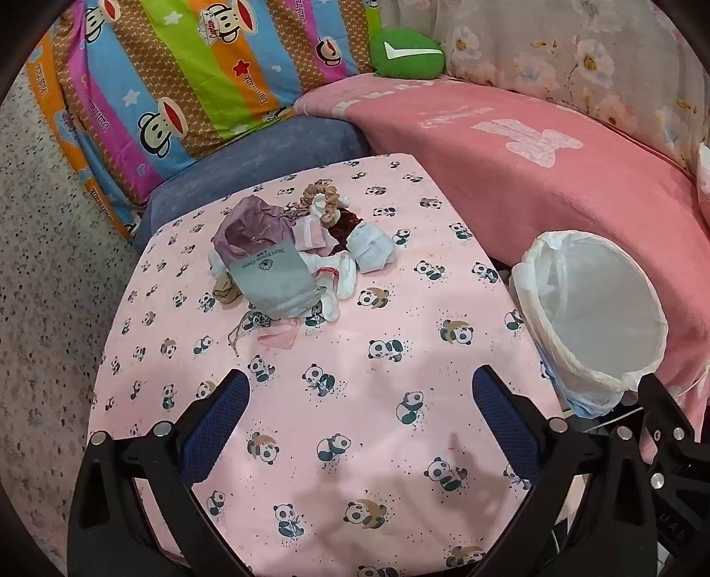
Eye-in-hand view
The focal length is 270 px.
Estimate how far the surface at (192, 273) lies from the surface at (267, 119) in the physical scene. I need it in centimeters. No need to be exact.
About 84 centimeters.

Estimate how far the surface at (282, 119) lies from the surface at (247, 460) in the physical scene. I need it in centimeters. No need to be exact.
About 116 centimeters.

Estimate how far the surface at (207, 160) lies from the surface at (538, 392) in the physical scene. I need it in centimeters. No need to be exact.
About 110 centimeters.

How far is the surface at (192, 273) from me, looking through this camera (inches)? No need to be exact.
About 16 inches.

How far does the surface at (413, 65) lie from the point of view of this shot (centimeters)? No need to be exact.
About 90 centimeters.

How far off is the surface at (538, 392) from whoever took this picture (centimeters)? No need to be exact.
About 21 centimeters.

